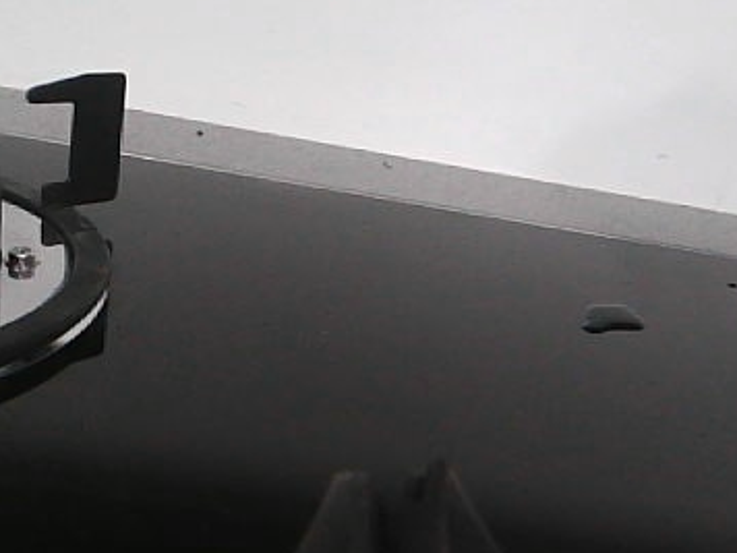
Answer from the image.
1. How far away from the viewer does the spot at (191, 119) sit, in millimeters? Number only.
561
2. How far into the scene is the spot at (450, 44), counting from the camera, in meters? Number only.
0.543
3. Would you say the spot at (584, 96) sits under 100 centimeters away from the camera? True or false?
true
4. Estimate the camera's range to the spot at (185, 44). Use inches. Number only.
21.4
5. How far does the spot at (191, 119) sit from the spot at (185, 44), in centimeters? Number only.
4.1
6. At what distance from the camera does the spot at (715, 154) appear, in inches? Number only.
22.3
